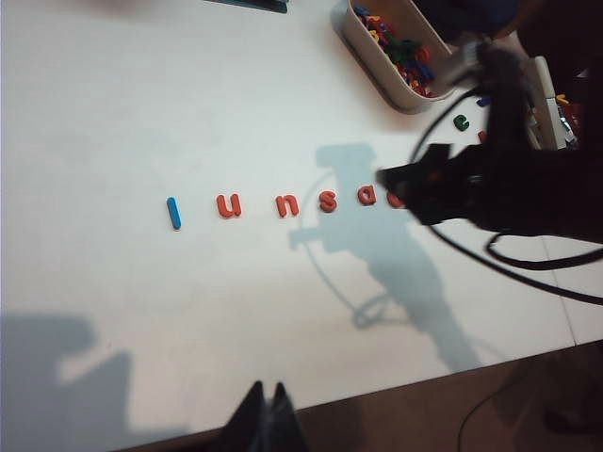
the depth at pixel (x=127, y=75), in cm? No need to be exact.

45

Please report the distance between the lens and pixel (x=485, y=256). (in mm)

568

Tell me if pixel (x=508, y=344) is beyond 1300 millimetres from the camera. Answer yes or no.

no

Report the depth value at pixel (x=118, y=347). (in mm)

368

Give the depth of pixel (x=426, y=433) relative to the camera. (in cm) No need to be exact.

129

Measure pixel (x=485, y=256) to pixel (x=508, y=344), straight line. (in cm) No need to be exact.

11

